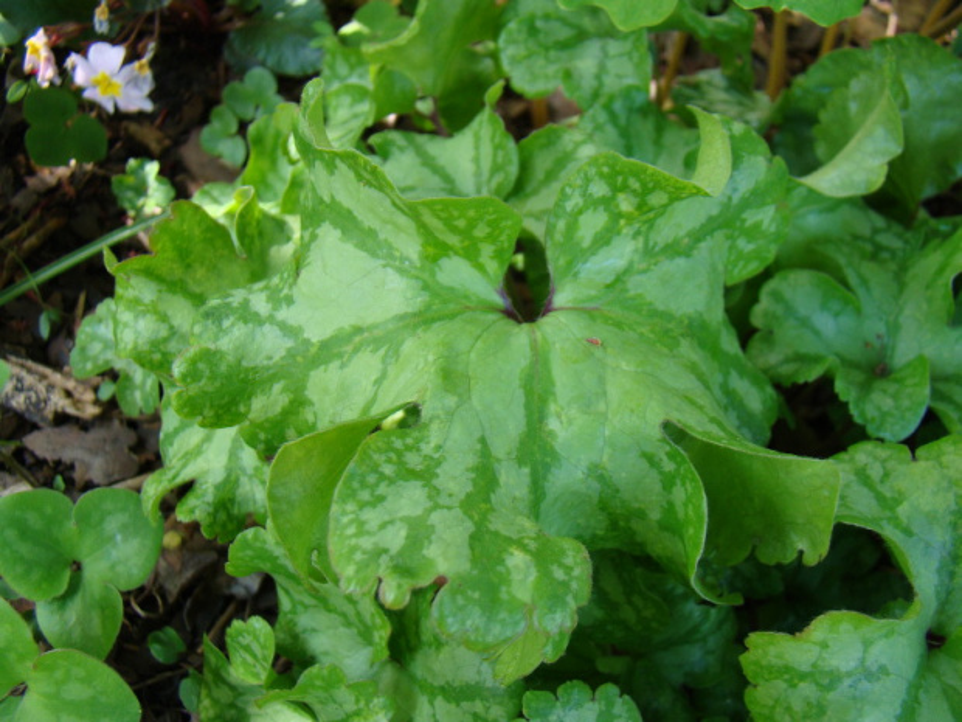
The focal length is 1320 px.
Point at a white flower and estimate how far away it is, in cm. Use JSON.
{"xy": [112, 78], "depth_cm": 21.2}
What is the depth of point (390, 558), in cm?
14.9
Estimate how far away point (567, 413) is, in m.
0.161
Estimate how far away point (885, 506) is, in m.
0.168
